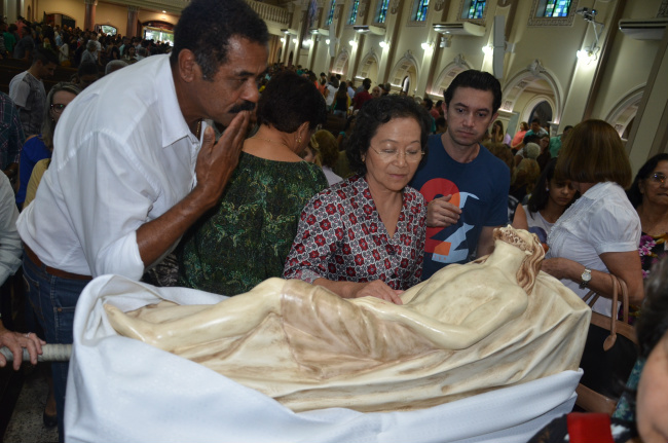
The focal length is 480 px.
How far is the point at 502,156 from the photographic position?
469cm

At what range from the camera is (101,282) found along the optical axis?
128cm

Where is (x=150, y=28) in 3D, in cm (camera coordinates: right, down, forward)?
(-1303, -1373, 3384)

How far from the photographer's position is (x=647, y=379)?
86cm

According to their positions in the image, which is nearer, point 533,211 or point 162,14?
point 533,211

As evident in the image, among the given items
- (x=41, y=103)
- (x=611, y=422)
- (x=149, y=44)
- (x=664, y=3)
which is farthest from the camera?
(x=149, y=44)

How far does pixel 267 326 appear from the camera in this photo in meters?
1.32

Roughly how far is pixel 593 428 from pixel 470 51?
646 inches

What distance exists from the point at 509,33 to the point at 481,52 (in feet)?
4.18

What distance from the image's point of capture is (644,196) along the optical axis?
294 cm

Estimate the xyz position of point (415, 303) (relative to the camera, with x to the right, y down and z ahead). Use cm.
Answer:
(26, 26, 150)

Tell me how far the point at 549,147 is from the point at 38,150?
842 centimetres

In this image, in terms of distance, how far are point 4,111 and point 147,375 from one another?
360 centimetres

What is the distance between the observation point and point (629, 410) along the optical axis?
1.17 meters

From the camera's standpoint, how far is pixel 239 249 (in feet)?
6.77

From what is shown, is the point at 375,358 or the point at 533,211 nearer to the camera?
the point at 375,358

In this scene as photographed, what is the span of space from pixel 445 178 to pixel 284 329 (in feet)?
4.96

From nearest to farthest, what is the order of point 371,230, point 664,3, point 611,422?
point 611,422 < point 371,230 < point 664,3

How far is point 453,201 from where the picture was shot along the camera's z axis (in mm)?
2496

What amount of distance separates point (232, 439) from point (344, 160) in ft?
12.3

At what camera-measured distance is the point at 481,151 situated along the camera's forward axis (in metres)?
2.63

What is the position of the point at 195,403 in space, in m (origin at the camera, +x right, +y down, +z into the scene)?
(-0.34, 0.44, 1.16)
